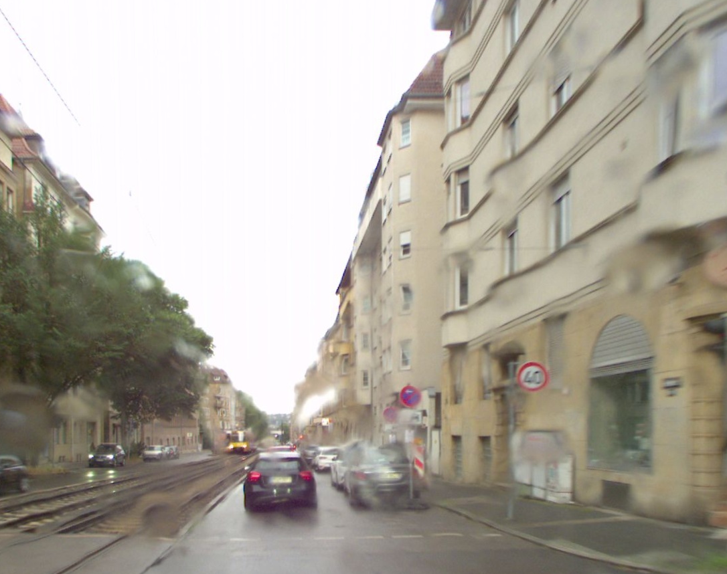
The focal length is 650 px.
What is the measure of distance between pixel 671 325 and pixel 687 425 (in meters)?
1.68

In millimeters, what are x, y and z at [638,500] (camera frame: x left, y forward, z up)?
(-4885, 11875, -3812)

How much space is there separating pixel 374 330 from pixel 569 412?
107 feet

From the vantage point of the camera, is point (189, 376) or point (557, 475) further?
point (189, 376)

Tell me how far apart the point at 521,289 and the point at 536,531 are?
9249 millimetres

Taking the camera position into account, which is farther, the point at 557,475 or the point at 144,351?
the point at 144,351

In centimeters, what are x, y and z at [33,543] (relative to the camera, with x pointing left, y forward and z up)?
(507, 885, -379)

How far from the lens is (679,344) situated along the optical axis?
1140cm

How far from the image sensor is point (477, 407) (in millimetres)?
21803

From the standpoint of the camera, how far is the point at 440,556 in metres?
8.36

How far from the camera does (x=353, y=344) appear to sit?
54423 mm

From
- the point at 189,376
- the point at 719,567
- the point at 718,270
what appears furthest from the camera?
the point at 189,376

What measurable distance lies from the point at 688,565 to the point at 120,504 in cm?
1423

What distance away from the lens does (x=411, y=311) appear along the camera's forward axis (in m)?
32.8

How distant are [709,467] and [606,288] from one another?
4638 millimetres

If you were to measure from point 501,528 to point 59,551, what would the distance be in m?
7.31

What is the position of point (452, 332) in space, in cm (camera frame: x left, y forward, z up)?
(-305, 2416, -169)

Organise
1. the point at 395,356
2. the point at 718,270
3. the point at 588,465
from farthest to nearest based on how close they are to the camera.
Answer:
1. the point at 395,356
2. the point at 588,465
3. the point at 718,270

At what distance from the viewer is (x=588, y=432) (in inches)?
550

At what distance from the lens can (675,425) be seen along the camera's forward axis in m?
11.2

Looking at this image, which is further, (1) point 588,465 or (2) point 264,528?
(1) point 588,465

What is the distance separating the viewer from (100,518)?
13.1 meters

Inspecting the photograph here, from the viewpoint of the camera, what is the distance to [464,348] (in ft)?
78.8
